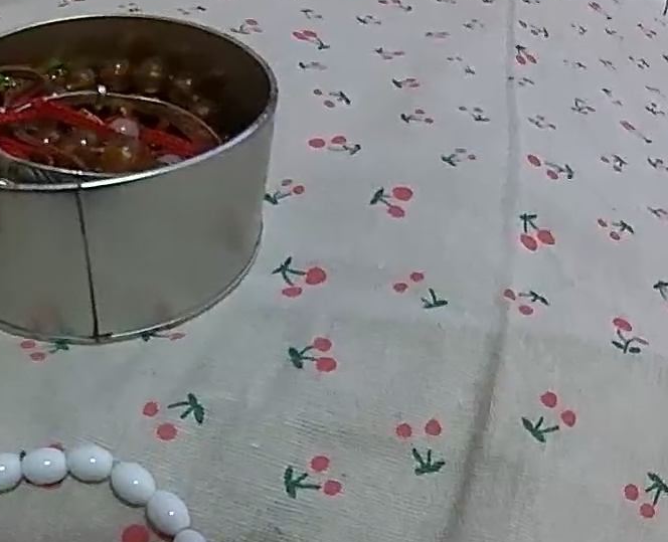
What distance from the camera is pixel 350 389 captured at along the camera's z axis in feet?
0.46

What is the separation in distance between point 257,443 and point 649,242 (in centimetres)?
15.5

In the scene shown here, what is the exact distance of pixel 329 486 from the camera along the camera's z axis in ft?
0.41

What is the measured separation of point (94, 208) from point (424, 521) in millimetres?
94

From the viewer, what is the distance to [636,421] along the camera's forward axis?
0.466ft

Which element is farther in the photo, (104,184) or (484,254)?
(484,254)

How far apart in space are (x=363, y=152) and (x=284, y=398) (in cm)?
10.6

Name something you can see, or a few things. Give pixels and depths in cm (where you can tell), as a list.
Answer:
- white bead bracelet [41, 467]
- round metal tin [80, 246]: 12.6 cm

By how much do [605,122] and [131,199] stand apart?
0.23 metres

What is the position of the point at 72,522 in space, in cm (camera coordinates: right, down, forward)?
(-5.3, 5.1, 11.1)

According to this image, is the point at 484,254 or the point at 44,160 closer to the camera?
the point at 44,160

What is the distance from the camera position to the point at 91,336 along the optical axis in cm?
14.4

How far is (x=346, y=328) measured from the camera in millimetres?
152

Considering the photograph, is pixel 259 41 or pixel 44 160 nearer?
pixel 44 160

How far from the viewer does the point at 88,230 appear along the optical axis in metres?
0.12

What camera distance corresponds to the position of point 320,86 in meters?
0.24

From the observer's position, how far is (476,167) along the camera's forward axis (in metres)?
0.21

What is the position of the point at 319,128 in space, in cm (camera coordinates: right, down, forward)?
(-0.4, -5.2, 22.2)
